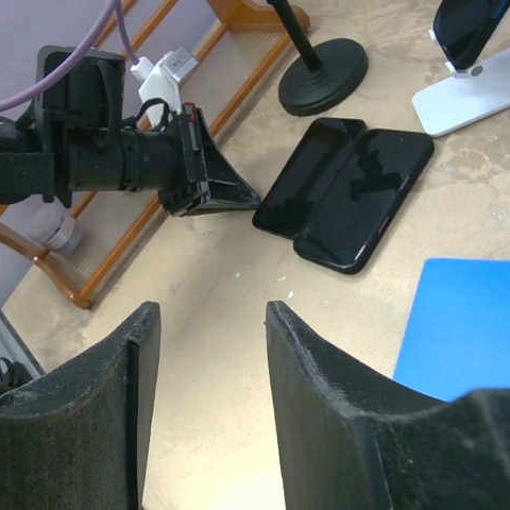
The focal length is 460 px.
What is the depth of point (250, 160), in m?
0.563
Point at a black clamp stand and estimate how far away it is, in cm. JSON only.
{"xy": [323, 77], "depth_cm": 53.3}
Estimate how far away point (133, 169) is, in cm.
41.8
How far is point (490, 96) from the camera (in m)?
0.399
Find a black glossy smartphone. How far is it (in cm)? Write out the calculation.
Location: (342, 233)
Endpoints: (322, 265), (402, 131)
Span in the image = sqrt((402 - 322)^2 + (265 - 131)^2) = 156 px
Real span: about 15.1 cm
Distance = focal length * real span / span in the image = 460 * 15.1 / 156 = 44.5 cm
